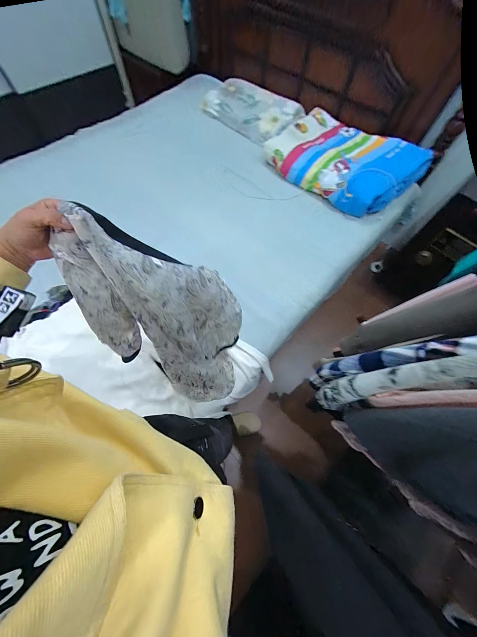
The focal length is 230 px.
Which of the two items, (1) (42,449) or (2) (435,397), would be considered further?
(2) (435,397)

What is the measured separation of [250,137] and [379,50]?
76.4cm

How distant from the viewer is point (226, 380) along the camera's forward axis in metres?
0.844

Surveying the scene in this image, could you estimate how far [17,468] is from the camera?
14.8 cm

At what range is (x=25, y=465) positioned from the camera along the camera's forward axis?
15.1 centimetres

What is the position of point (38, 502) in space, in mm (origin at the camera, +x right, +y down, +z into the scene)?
(-132, 121, 154)

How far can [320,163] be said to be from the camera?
1269 mm

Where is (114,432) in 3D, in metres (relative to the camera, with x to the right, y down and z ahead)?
(-0.121, 0.111, 0.227)

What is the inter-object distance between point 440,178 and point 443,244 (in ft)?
1.770

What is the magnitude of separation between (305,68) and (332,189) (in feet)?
2.665

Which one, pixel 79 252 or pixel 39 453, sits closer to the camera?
pixel 39 453

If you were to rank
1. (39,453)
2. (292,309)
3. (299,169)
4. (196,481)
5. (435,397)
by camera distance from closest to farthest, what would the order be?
1. (39,453)
2. (196,481)
3. (435,397)
4. (292,309)
5. (299,169)

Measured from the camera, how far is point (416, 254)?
1395 mm

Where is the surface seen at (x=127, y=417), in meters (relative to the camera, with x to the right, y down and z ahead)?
(-0.115, 0.102, 0.243)

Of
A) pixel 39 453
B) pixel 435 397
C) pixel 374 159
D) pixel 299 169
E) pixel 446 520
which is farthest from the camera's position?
pixel 299 169

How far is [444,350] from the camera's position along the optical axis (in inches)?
12.06

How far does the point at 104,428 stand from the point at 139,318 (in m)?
0.271

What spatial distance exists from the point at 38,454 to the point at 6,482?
0.019 metres

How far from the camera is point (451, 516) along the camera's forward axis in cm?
44.8

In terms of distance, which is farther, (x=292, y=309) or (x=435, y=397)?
(x=292, y=309)

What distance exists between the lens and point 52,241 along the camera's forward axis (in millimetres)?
346

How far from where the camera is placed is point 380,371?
392 millimetres

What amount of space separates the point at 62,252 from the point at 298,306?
87.8cm
